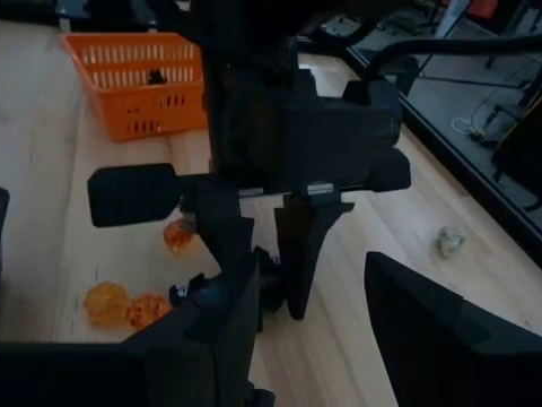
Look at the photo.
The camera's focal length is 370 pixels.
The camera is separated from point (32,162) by 29.2 cm.
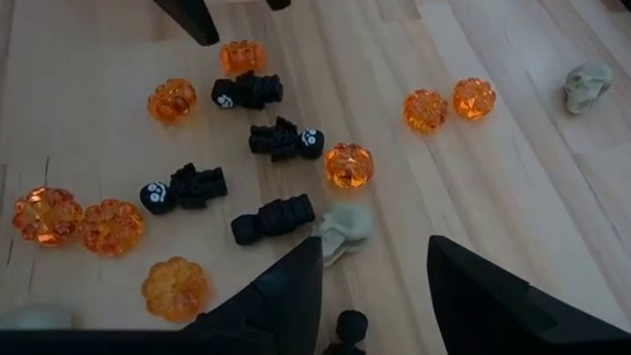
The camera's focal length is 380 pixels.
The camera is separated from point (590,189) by 18.8 cm.
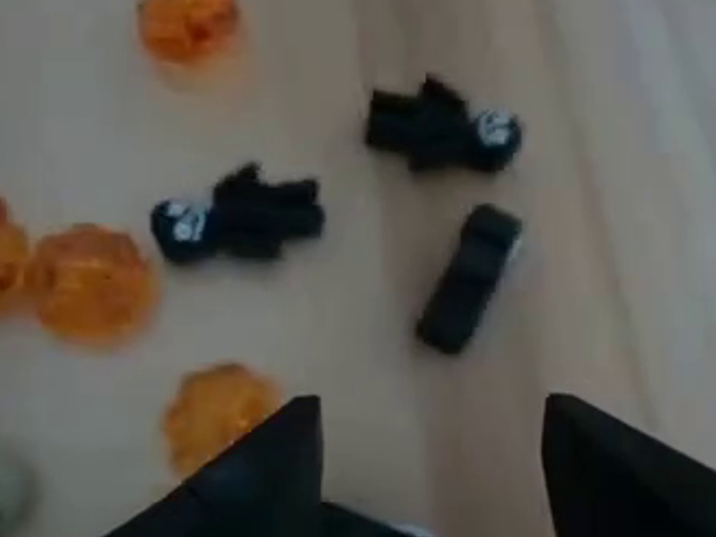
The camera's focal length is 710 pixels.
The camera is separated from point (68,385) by 13.8 cm.
